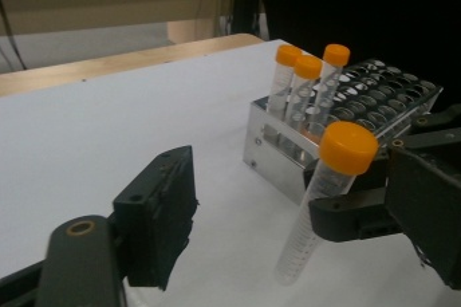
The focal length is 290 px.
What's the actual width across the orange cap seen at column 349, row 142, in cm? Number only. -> 2.0
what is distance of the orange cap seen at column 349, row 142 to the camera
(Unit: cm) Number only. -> 10.8
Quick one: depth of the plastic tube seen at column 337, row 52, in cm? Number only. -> 24.7
